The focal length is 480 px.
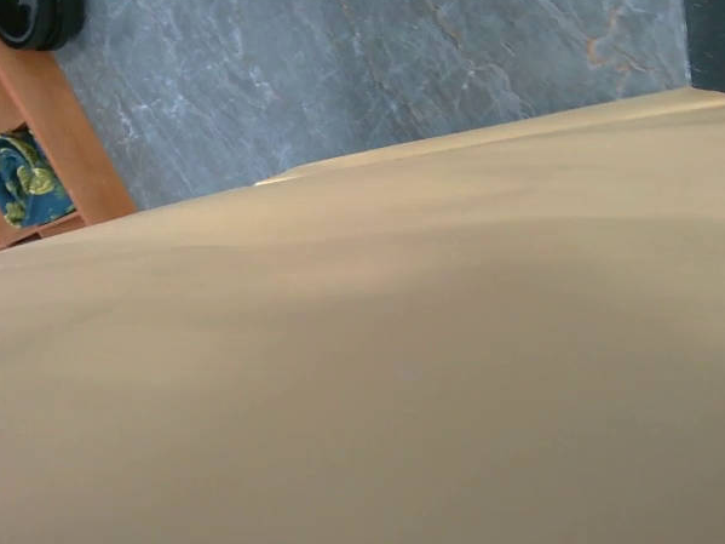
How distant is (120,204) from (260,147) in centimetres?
18.0

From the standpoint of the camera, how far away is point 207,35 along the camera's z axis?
0.338 metres

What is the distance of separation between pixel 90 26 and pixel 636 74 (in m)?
0.400

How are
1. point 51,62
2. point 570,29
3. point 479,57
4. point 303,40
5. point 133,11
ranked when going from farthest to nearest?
point 51,62, point 133,11, point 303,40, point 479,57, point 570,29

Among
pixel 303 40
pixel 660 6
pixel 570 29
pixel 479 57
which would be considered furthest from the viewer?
pixel 303 40

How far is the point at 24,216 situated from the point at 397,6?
38.6 centimetres

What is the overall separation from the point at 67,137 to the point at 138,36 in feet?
0.392

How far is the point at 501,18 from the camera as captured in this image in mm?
248

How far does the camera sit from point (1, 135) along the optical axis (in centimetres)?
40.8

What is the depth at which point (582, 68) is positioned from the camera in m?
0.241

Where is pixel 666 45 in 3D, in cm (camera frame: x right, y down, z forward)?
(14.4, -10.8, 22.1)

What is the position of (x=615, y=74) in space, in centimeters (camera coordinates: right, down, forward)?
(12.8, -10.0, 23.6)

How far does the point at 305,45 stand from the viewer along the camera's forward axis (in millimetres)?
306

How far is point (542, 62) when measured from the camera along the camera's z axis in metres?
0.248

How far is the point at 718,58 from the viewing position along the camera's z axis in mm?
215

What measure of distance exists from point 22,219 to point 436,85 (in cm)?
40.1

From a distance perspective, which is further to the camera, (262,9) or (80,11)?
(80,11)

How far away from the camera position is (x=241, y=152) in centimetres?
37.0

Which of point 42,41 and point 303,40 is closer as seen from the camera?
point 303,40

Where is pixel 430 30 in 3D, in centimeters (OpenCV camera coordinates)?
(3.8, -13.6, 26.8)

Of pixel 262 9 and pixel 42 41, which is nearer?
pixel 262 9

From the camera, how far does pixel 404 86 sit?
11.35 inches

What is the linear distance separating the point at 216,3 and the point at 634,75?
0.872 ft
